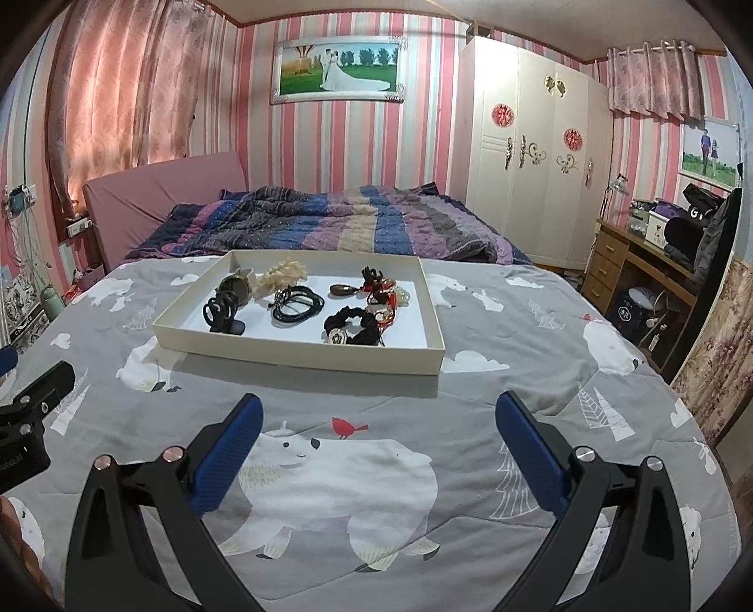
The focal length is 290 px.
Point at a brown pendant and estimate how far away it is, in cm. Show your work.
Position in the image: (338, 290)
Edges: (329, 290), (361, 290)
Apparent size = 361 - 329 = 32 px
Physical size ≈ 4.5 cm
Depth = focal length × physical size / apparent size = 290 × 4.5 / 32 = 40.8 cm
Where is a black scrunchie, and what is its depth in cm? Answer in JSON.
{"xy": [370, 336], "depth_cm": 31.4}
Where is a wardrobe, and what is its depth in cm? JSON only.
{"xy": [532, 154], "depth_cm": 203.5}
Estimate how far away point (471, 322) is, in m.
0.37
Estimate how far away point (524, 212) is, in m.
2.33
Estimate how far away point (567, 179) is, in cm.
211.2
